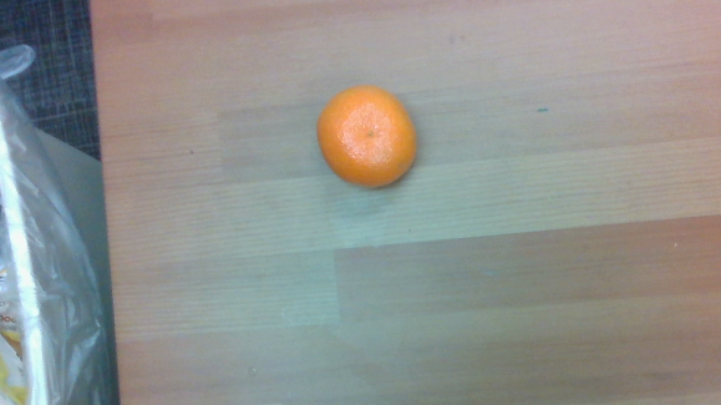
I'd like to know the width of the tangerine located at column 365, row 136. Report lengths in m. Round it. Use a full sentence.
Edge to edge, the tangerine located at column 365, row 136 spans 0.05 meters.
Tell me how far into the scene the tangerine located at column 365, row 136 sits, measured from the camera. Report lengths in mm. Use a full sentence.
Seen from the camera, the tangerine located at column 365, row 136 lies at a depth of 408 millimeters.
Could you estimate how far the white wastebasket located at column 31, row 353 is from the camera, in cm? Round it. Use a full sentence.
In camera coordinates, the white wastebasket located at column 31, row 353 has a depth of 41 centimeters.
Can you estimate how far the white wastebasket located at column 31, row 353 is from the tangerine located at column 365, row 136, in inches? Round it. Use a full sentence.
The vector from the tangerine located at column 365, row 136 to the white wastebasket located at column 31, row 353 has a length of 8 inches.
